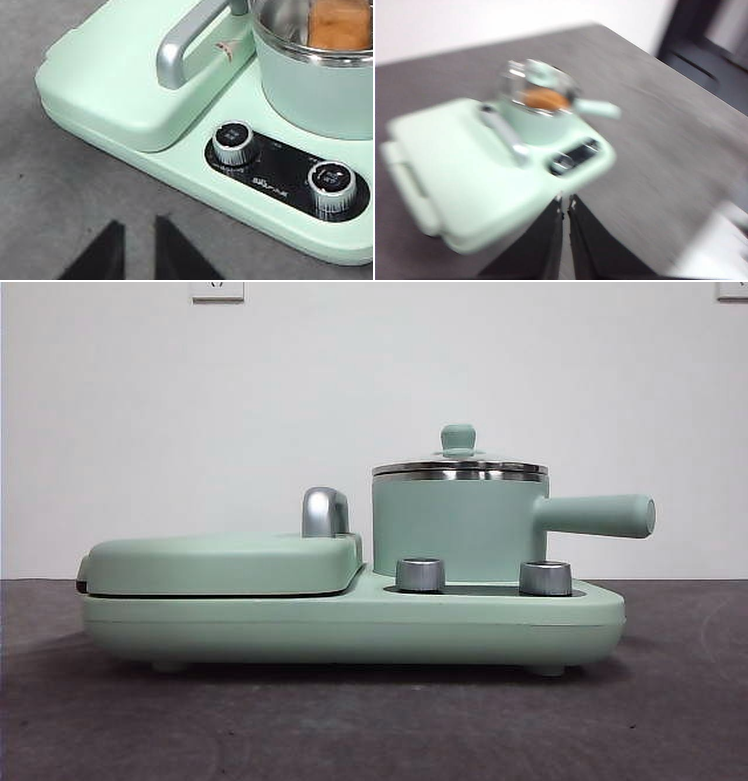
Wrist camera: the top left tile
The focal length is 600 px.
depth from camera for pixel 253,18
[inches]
Looks like 18.4 in.
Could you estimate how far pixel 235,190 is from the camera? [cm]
Approximately 47.5 cm.
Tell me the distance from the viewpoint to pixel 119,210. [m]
The depth is 0.549 m.
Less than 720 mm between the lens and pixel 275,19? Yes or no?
Yes
